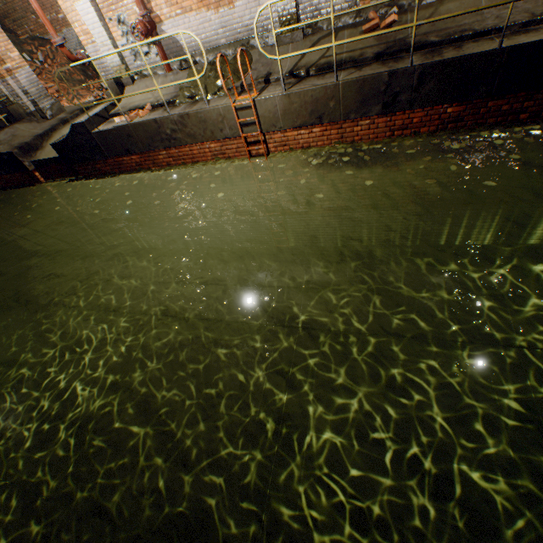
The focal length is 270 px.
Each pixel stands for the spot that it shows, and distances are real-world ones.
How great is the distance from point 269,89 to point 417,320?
21.2 ft

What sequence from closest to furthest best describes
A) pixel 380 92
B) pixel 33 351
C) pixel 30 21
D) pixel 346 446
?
pixel 380 92 → pixel 346 446 → pixel 33 351 → pixel 30 21

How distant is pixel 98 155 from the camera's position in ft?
24.8

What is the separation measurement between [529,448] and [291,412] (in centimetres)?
449

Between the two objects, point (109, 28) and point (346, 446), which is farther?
point (109, 28)

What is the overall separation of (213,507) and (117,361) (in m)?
5.09

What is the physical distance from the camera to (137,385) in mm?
7832

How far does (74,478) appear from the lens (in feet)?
21.4

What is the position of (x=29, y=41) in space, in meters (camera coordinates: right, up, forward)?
(-10.61, 10.09, 11.89)

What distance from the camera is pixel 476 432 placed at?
5.43 meters

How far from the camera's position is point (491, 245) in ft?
22.7

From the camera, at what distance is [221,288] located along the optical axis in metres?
9.09

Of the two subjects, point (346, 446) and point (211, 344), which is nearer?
point (346, 446)

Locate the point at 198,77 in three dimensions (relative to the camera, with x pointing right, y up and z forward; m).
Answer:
(-1.48, 3.96, 5.55)

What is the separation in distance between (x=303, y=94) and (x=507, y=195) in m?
4.93

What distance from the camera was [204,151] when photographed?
22.3 feet

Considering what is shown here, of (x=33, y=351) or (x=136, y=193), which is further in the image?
(x=33, y=351)

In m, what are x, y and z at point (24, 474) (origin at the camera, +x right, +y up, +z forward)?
(-6.24, -5.13, 6.85)

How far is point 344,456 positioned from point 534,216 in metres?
6.79

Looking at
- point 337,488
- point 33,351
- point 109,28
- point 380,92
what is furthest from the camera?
point 33,351

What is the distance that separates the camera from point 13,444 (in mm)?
7562

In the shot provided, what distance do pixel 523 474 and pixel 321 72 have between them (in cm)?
851

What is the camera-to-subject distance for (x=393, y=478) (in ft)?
17.3
